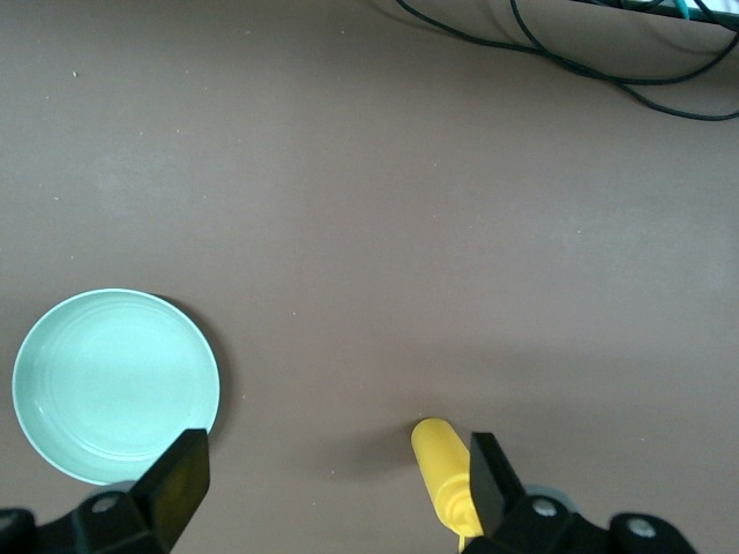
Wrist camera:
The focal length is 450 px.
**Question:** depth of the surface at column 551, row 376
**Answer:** The surface at column 551, row 376 sits about 488 millimeters away.

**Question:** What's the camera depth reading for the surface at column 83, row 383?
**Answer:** The camera is 454 millimeters from the surface at column 83, row 383.

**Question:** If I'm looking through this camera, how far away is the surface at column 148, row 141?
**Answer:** Around 452 millimeters.

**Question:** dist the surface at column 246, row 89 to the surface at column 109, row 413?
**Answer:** It comes to 363 millimeters.

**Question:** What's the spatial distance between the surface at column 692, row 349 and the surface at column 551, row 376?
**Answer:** They're about 165 millimeters apart.

